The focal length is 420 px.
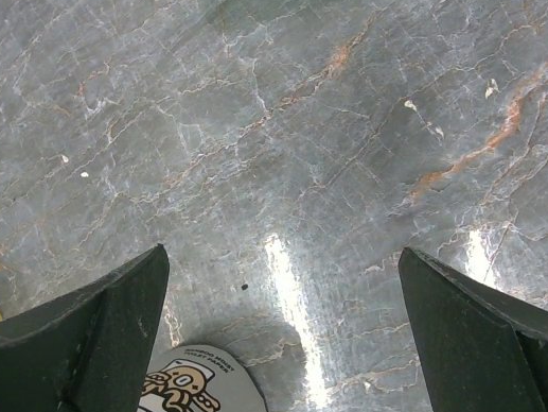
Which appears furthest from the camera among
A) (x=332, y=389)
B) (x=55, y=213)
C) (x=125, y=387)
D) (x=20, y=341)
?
(x=55, y=213)

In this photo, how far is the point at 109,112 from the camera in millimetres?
344

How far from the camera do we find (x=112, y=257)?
13.76 inches

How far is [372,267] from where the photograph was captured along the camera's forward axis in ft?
0.898

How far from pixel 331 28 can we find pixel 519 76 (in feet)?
0.400

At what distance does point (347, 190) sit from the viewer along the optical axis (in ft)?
0.910

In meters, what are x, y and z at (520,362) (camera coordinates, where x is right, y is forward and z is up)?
(0.042, 0.069, -0.027)

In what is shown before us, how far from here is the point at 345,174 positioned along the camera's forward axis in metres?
0.277

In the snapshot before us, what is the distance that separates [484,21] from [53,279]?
1.283 ft

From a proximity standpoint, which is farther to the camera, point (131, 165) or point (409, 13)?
point (131, 165)

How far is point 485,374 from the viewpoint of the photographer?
0.272ft

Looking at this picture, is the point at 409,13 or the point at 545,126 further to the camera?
the point at 409,13

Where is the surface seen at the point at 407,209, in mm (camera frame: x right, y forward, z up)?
(86, 264, -2)

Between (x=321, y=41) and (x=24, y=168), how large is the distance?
0.945 ft

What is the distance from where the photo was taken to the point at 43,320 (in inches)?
3.51

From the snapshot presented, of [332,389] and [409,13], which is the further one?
[332,389]

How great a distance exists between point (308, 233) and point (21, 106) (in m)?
0.289

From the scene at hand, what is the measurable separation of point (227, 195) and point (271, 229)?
0.043 m

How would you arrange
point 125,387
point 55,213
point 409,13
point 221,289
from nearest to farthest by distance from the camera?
point 125,387 → point 409,13 → point 221,289 → point 55,213

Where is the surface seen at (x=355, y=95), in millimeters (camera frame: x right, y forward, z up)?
(54, 272, 74)

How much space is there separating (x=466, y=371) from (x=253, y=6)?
0.278m

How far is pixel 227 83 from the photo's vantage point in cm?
30.5

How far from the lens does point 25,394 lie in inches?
2.96
